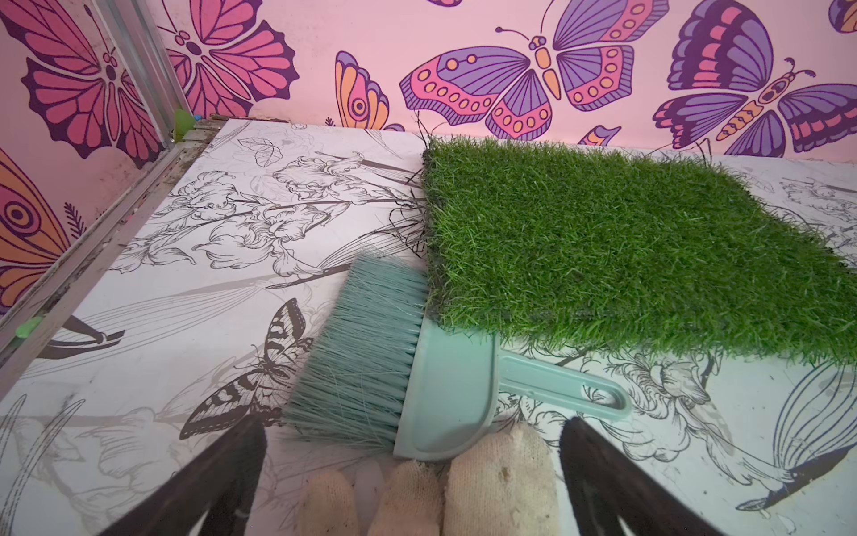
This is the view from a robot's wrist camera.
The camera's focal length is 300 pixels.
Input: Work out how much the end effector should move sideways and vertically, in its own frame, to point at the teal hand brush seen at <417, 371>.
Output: Right 0.1 inches and down 1.9 inches
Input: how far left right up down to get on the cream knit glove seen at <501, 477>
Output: Right 1.6 inches and down 2.3 inches
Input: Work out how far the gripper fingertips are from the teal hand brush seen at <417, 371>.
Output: Approx. 3.4 inches
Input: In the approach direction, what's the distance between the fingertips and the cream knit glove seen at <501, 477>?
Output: Approx. 0.8 inches
